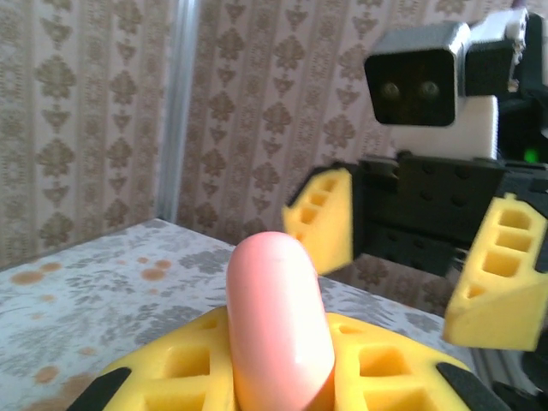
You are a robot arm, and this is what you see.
**From where this photo was taken, how far away is point (x=321, y=280)?
(A) 0.678 meters
(B) 0.479 meters**
A

**In this picture, how far from the camera is point (x=383, y=209)?
(A) 0.337 meters
(B) 0.954 meters
(C) 0.567 meters
(D) 0.200 meters**
D

**How far is point (x=259, y=76) to point (x=321, y=280)?
(A) 0.222 meters
(B) 0.457 meters
(C) 0.656 meters
(D) 0.318 meters**
B

**depth of point (x=470, y=55)
(A) 0.213 meters
(B) 0.090 meters
(C) 0.138 meters
(D) 0.329 meters**
C

**Point (x=259, y=76) nearer to the lens than point (x=479, y=180)?
(A) Yes
(B) No**
B

**What's the depth of point (x=427, y=32) in this frame?
(A) 0.146 meters
(B) 0.097 meters
(C) 0.218 meters**
A

